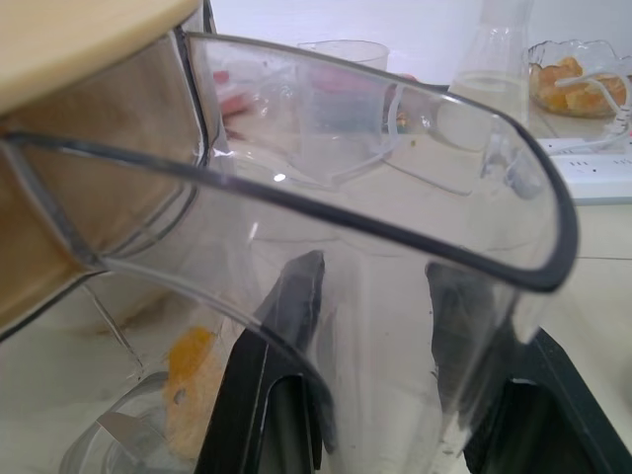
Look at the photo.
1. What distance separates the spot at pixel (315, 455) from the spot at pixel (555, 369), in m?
0.045 meters
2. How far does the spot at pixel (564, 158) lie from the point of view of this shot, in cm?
35.4 centimeters
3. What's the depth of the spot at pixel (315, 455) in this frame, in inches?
2.9 inches
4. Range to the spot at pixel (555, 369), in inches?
2.6 inches
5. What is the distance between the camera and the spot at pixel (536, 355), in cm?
6.9 centimeters
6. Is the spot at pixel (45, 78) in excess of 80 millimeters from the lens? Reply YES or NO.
YES
